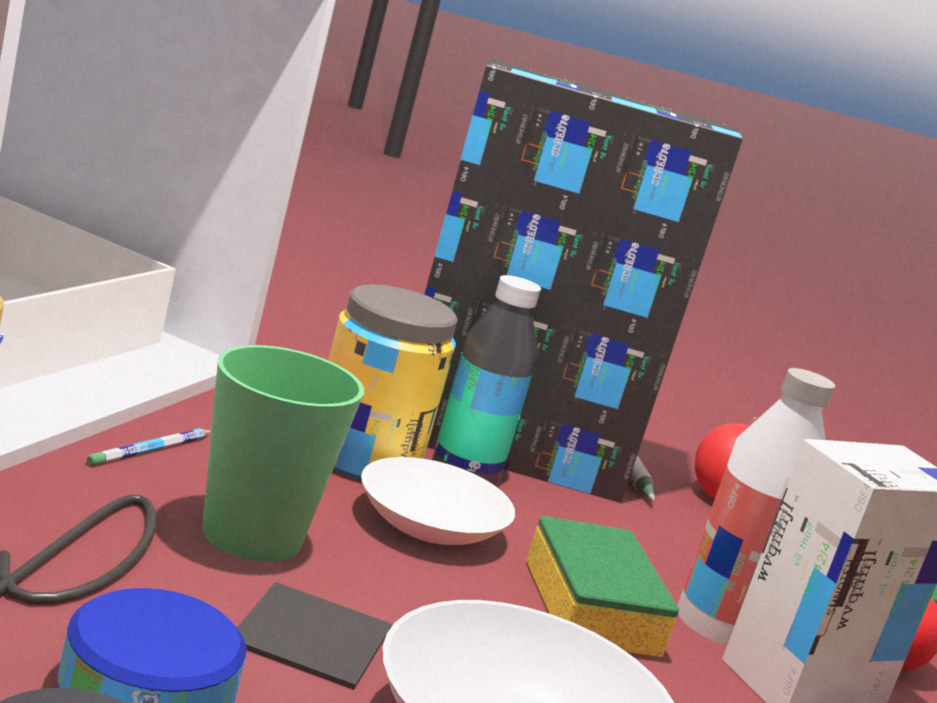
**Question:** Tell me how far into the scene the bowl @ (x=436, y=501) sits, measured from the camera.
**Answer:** 94.9 cm

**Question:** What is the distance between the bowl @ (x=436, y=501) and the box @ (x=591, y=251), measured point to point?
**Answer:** 21.4 cm

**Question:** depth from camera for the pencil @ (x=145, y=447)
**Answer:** 90.4 cm

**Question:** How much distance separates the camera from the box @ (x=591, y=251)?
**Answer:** 99.4 cm

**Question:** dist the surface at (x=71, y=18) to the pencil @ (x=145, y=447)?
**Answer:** 38.3 cm

